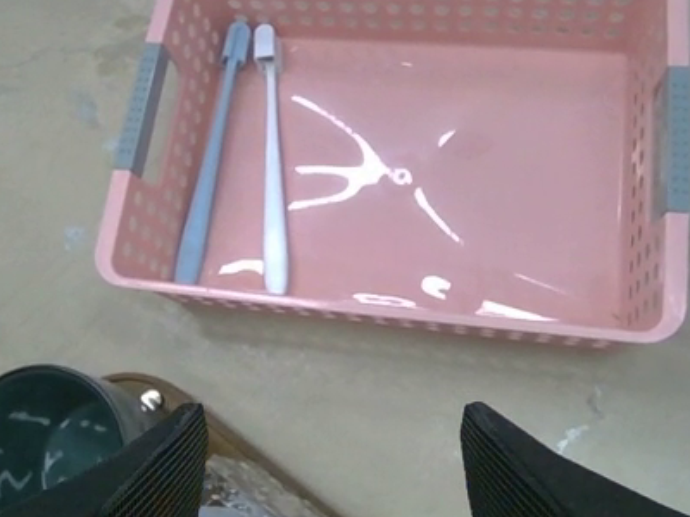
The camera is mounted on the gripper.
Estimate depth: the point at (21, 114). Answer in m. Just the number. 0.529
Depth check: which is nearer the camera, the point at (554, 466) or the point at (540, 157)? point at (554, 466)
So is the point at (545, 412) further from the camera than 0.7 m, would you say? Write 1 for yes and 0 for no. 0
